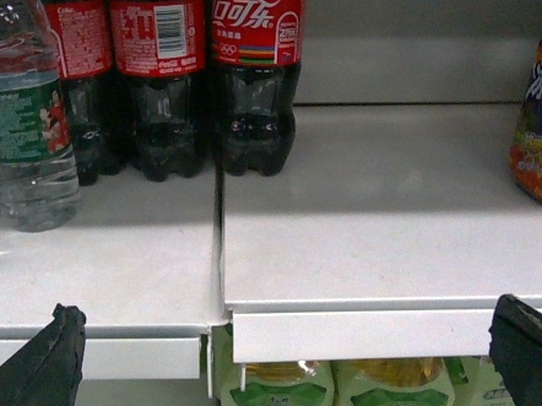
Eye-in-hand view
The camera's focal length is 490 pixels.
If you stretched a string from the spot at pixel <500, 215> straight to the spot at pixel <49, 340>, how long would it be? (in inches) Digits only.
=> 15.4
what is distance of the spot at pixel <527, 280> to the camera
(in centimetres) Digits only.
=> 33.5
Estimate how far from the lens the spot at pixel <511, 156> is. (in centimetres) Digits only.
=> 44.5
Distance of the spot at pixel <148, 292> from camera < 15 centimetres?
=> no
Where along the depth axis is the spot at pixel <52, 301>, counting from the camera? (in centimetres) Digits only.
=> 31.0
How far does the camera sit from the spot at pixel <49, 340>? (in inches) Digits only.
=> 3.3
